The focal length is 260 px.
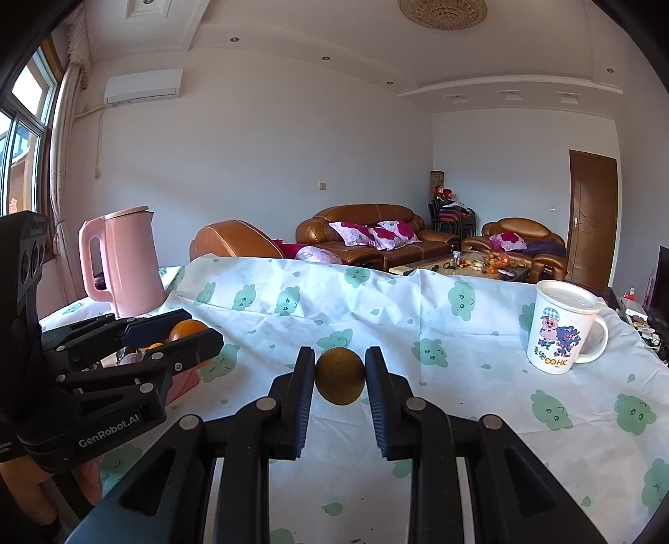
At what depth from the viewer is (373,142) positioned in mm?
3233

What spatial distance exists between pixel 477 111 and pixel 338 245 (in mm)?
3654

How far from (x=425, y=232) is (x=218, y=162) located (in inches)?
110.03

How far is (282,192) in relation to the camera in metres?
2.645

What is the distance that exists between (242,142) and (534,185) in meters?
4.050

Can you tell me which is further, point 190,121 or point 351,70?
point 351,70

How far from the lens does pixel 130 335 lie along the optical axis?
0.129 metres

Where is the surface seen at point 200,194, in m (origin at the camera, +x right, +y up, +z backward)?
(-1.317, 0.904, -2.103)

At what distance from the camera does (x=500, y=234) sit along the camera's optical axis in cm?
296.5

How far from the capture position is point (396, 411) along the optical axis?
74 millimetres

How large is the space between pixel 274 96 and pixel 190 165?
1234 mm

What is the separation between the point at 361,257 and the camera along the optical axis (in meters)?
2.265

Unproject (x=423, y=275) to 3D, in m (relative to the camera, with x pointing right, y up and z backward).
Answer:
(0.138, 0.021, -0.397)

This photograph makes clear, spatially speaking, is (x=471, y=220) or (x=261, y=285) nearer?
(x=261, y=285)

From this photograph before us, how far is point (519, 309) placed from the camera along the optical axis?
0.320 meters

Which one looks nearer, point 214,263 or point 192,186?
point 214,263

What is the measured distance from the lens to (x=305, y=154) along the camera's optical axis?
267.6 centimetres

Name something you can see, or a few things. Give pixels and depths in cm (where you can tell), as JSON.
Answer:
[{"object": "pink kettle", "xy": [123, 264], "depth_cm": 37.2}, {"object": "small round brown-green fruit", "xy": [340, 377], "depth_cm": 11.6}, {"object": "orange", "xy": [188, 329]}, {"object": "white cartoon-print mug", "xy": [560, 327]}, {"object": "cloud-print tablecloth", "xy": [460, 335], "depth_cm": 32.8}]
